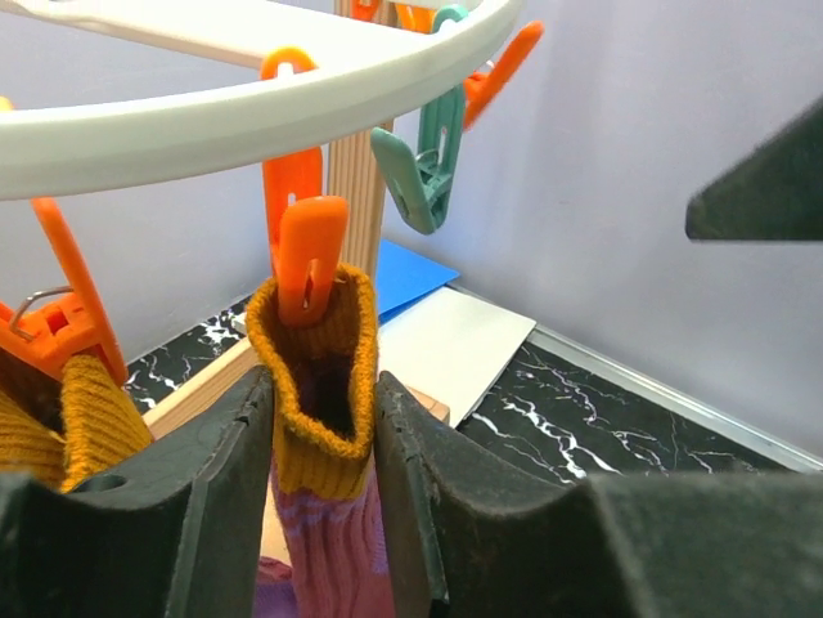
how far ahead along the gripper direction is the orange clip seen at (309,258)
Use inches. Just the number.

0.6

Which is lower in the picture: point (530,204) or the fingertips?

the fingertips

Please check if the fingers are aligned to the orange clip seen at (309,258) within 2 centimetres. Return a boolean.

false

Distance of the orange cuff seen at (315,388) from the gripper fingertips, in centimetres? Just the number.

0.7

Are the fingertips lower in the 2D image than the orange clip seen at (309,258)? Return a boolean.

true

